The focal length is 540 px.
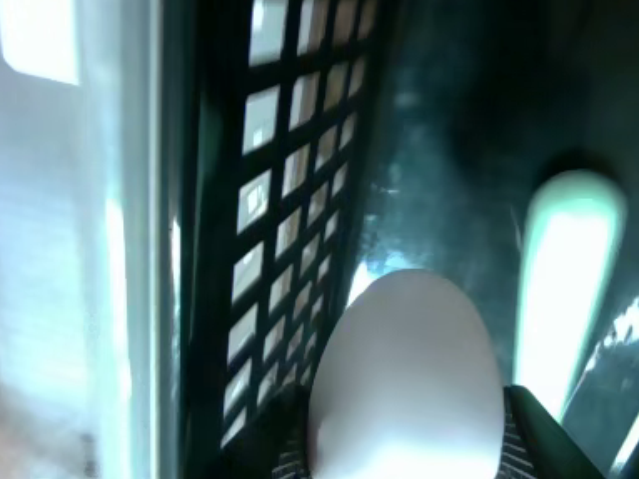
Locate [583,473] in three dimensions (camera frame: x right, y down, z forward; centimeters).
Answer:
(3.1, 2.8, 6.0)

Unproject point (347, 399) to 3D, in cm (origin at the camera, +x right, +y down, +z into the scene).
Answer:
(0.5, 2.6, 8.8)

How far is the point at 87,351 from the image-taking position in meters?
0.208

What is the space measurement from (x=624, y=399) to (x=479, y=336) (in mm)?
94

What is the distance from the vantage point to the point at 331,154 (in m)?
0.116

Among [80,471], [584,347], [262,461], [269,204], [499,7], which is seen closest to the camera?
[262,461]

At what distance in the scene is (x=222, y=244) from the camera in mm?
82

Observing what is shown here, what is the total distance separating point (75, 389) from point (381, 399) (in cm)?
17.0

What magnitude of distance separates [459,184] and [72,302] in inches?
5.53

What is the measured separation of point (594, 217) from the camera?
0.122 m

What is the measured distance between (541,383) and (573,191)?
0.057 meters

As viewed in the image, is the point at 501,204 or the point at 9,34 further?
the point at 9,34

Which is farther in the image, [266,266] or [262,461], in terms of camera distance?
[266,266]

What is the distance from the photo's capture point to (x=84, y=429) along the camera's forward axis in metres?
0.229

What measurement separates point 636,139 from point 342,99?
0.233ft

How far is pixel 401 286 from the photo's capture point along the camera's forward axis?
92mm

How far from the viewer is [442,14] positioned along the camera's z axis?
121mm

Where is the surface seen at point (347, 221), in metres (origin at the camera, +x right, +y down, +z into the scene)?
(0.008, -0.005, 0.143)

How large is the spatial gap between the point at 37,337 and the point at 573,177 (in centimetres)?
19.1

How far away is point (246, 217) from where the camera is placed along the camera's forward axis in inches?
3.39

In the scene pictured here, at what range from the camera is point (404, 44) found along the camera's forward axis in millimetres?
126

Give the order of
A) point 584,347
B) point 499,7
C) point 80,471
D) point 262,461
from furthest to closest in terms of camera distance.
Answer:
point 80,471 → point 584,347 → point 499,7 → point 262,461

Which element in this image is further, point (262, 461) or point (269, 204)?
point (269, 204)
